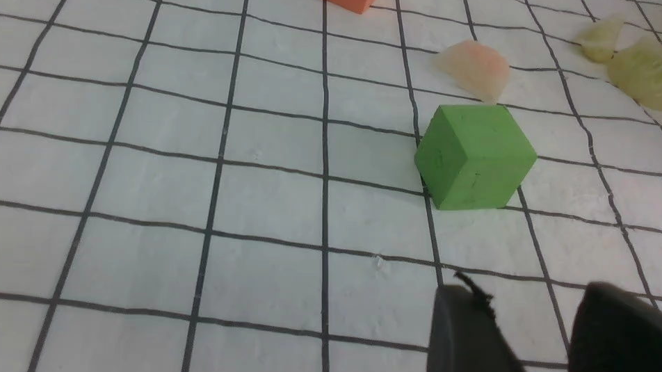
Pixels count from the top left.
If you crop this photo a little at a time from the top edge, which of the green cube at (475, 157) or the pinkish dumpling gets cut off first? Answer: the pinkish dumpling
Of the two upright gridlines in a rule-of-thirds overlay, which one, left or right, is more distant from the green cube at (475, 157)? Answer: left
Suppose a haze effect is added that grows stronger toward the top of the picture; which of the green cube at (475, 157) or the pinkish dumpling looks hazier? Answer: the pinkish dumpling
